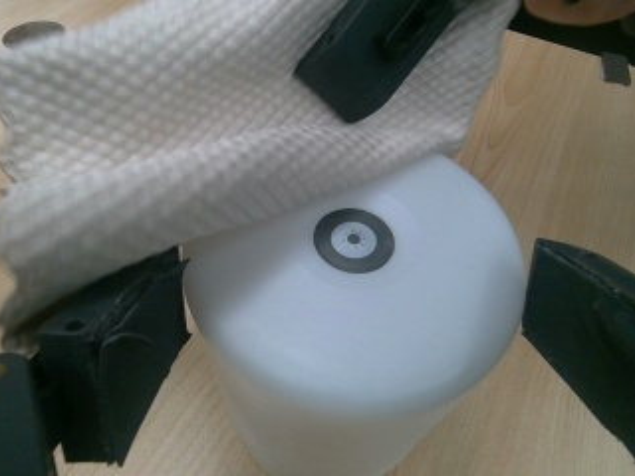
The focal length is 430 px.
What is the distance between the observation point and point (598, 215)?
0.916ft

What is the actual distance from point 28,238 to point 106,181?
0.021 meters

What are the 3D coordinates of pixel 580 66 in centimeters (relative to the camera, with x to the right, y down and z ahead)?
(23.4, -15.3, 38.6)

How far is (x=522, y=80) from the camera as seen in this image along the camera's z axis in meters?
0.366

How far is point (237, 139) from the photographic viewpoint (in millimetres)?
98

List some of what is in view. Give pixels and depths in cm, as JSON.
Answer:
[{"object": "cloth", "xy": [185, 127], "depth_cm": 9.5}, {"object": "cup", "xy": [354, 336], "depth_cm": 7.7}]

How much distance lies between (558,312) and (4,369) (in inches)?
3.61

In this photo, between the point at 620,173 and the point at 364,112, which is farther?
the point at 620,173

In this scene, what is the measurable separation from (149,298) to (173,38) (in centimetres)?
5.5

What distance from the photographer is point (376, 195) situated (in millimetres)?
109

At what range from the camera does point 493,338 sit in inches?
3.29

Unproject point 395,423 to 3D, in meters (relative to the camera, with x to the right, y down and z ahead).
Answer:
(0.016, 0.037, 0.087)

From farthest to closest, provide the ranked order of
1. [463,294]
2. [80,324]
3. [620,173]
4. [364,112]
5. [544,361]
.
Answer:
[620,173] > [544,361] > [364,112] > [463,294] > [80,324]

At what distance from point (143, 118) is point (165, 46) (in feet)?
0.051

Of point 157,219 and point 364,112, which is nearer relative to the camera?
point 157,219

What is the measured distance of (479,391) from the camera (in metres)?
0.206

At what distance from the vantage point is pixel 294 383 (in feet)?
0.250

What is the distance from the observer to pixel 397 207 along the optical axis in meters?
0.105
